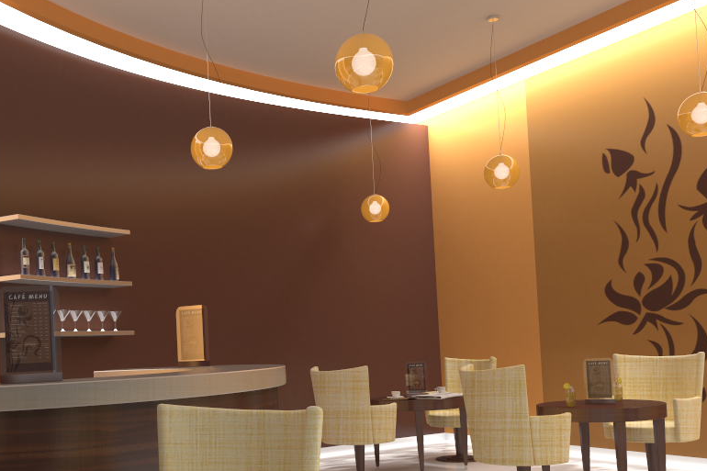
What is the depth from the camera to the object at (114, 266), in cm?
703.9
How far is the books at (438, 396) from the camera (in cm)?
741.6
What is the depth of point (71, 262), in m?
6.597
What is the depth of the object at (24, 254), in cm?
619.4
